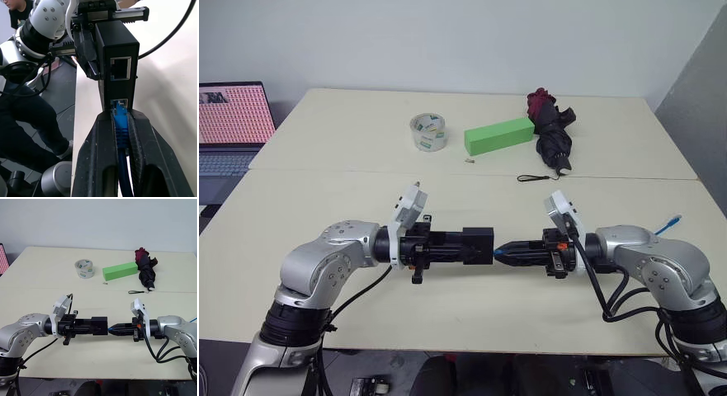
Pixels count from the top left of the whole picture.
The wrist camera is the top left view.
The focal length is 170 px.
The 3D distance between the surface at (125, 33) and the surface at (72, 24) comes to 2.5 inches.
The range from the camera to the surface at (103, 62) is 3.5 inches.
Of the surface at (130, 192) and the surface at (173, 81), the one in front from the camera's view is the surface at (130, 192).
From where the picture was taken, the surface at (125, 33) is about 3.5 inches away.
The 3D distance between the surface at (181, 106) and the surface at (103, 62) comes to 6.8 inches.
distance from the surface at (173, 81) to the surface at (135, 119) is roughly 8.1 inches
